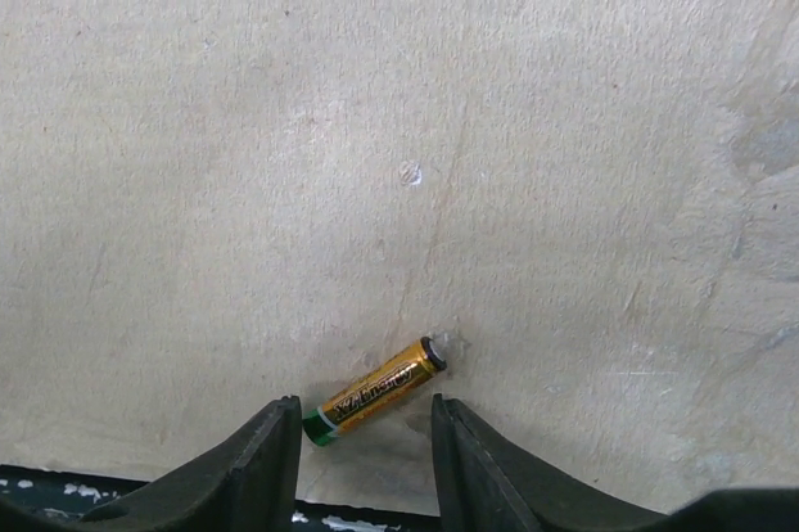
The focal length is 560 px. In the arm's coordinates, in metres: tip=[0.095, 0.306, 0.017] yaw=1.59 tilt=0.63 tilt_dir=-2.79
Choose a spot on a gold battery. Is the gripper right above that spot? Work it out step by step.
Gold battery: pixel (418, 363)
Going straight down, the gripper lands at: (369, 410)
Gap right in the picture ≈ 0.013 m
Gap up in the picture ≈ 0.015 m
Picture right, in the arm's axes = (cos(yaw), sin(yaw)) = (cos(1.59), sin(1.59)) = (-0.019, 1.000)
Picture up, in the arm's axes = (-sin(yaw), cos(yaw)) = (-1.000, -0.019)
Move = gap right * picture right + gap up * picture up = 0.013 * (-0.019, 1.000) + 0.015 * (-1.000, -0.019) = (-0.015, 0.013) m
New position = tip + move = (0.095, 0.306) + (-0.015, 0.013) = (0.080, 0.319) m
Distance to move = sqrt((-0.015)^2 + 0.013^2) = 0.01985 m
Lined up (within 0.02 m)? 0.01985 < 0.02, so yes
